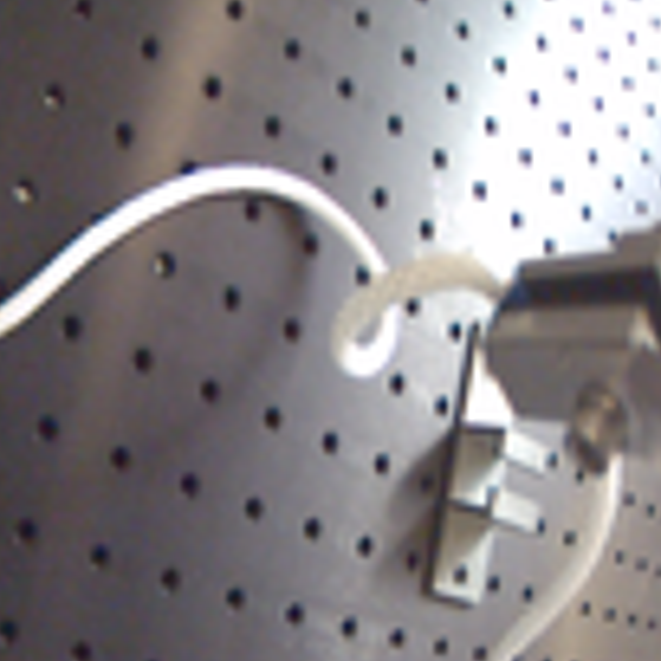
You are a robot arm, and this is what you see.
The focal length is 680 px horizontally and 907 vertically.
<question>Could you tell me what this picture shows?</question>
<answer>It's a blurry close-up of a grey surface covered in rows of small holes, with a looping white cable, a bracket-like piece and a blocky grey object on the right.</answer>
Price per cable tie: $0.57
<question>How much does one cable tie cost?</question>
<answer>One cable tie costs $0.57.</answer>
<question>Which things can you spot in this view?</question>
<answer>I can see a surface dotted with holes, white cables, a bracket-like piece with tabs, and a blocky grey object at the right edge.</answer>
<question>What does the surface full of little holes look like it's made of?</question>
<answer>It looks like it's made of metal.</answer>
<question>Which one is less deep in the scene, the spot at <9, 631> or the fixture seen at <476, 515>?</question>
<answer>spot at <9, 631></answer>
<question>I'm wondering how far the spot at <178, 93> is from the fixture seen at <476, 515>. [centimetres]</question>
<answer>16.5</answer>
